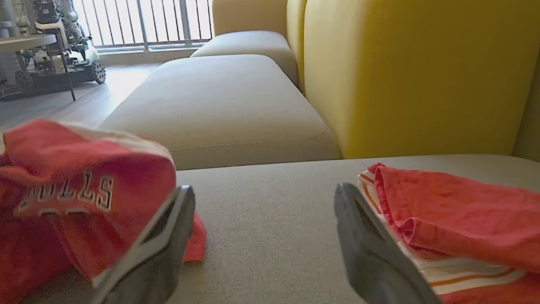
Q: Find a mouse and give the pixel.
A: Not in frame.
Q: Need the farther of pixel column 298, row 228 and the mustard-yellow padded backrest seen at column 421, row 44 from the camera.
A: mustard-yellow padded backrest seen at column 421, row 44
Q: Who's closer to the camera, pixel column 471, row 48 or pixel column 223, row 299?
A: pixel column 223, row 299
